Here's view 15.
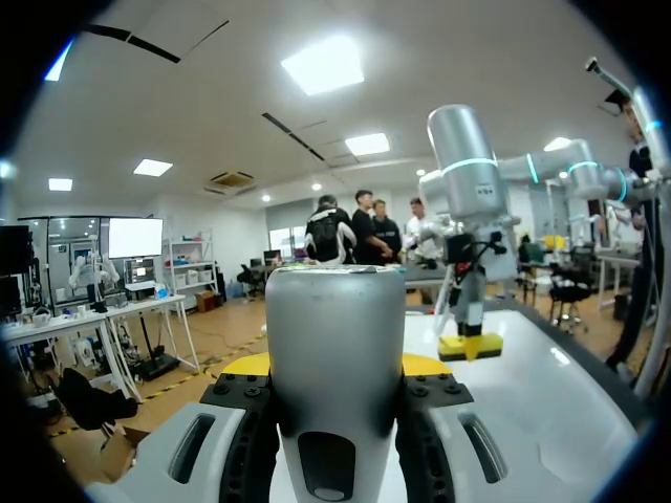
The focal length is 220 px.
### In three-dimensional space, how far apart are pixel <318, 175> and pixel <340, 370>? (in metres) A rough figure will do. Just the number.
4.5

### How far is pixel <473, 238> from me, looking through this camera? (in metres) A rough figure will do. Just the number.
0.3

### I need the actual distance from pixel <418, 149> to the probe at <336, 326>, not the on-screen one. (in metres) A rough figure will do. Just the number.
4.0

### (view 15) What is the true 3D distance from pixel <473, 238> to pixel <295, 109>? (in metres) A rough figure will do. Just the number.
2.5

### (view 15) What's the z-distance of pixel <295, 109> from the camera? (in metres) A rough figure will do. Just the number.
2.0

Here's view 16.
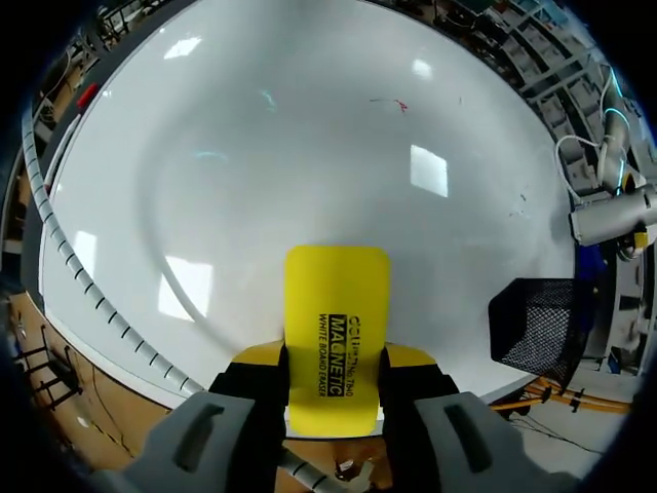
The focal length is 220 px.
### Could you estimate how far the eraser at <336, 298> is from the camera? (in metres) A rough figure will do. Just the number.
0.1

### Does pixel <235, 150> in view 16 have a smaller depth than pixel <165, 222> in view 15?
Yes

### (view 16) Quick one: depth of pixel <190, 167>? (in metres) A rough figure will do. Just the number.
0.1

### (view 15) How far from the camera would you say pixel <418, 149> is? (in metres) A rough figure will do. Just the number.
3.3

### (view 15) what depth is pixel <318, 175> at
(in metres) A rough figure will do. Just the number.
4.2

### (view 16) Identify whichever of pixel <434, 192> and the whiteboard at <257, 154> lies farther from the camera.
pixel <434, 192>

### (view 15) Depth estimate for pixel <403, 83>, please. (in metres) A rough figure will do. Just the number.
1.7

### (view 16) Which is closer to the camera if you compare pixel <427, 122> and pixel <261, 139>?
pixel <261, 139>

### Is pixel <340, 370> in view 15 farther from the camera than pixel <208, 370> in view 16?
No

